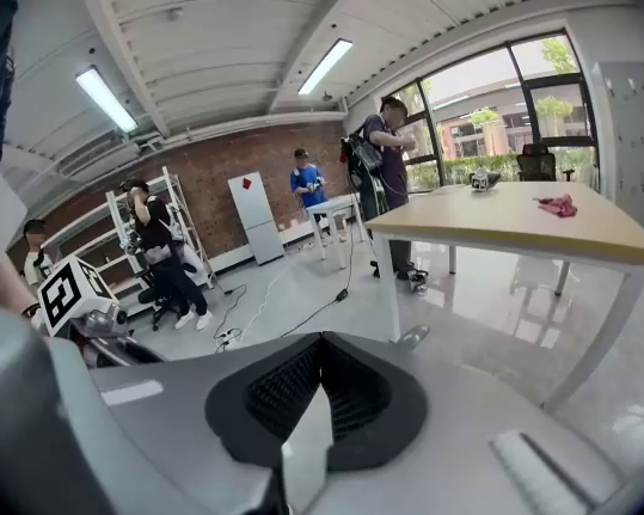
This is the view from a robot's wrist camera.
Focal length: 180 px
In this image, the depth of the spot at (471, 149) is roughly 2154 millimeters.
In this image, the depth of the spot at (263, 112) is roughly 2846 millimeters.
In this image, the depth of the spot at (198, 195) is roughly 2713 millimeters.
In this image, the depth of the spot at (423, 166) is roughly 2993 millimeters.
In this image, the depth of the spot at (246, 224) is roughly 2675 millimeters.
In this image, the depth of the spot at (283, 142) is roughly 3202 millimeters.
